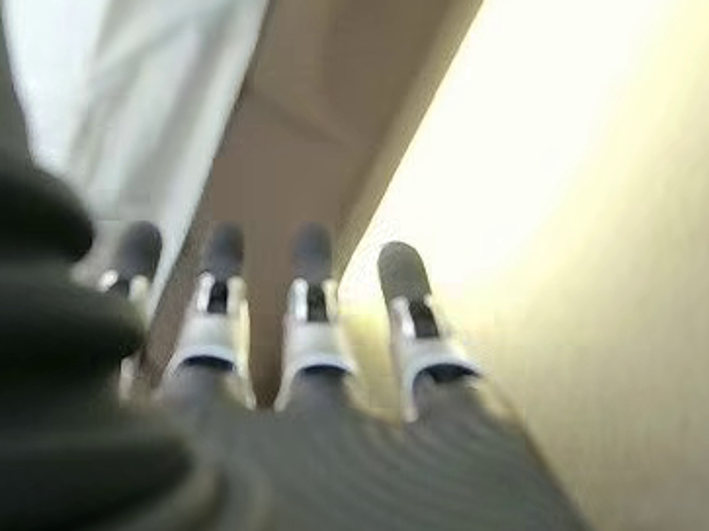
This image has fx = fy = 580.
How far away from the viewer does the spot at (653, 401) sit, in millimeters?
696 millimeters or so.
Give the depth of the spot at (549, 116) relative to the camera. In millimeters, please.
The spot at (549, 116) sits about 686 millimeters away.
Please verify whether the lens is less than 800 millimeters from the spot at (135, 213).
Yes.
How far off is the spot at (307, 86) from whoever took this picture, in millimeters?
About 574 millimeters.
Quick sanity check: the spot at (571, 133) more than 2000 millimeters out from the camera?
No.
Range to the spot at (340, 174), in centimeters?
Roughly 58.6 centimeters from the viewpoint.
